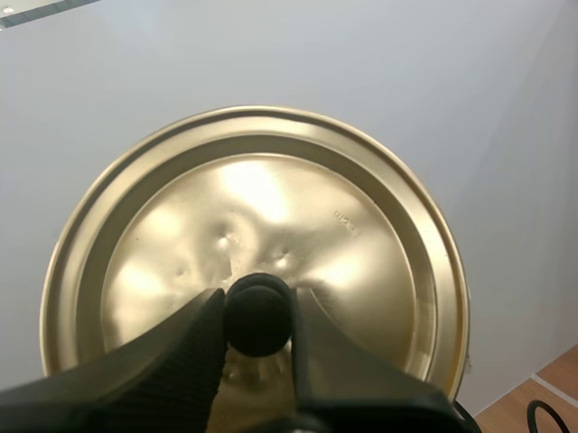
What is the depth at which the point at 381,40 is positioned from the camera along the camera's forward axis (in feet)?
1.486

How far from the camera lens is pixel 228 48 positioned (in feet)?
1.317

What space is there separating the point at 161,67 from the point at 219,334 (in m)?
0.360

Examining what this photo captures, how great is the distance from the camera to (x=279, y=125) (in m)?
0.144

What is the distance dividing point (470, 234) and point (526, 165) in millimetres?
149

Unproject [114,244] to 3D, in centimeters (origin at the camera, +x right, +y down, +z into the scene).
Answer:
(-7.6, 1.2, 14.6)

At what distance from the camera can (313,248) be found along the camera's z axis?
0.475ft

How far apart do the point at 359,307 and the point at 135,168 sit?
107 millimetres

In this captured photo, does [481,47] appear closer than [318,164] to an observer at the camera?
No

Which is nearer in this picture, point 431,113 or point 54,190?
point 54,190

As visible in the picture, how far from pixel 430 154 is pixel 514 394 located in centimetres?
48.6

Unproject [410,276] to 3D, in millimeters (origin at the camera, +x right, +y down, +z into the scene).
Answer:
(48, 25, 145)

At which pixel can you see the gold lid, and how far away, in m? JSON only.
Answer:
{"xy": [163, 234], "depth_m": 0.147}

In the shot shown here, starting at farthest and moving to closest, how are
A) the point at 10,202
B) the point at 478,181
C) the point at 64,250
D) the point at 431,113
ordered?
the point at 478,181 > the point at 431,113 > the point at 10,202 > the point at 64,250

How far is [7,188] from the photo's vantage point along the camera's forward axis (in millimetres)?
364

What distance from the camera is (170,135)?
14.2 cm

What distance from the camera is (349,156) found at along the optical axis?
14.5cm

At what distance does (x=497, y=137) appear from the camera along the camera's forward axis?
0.535m
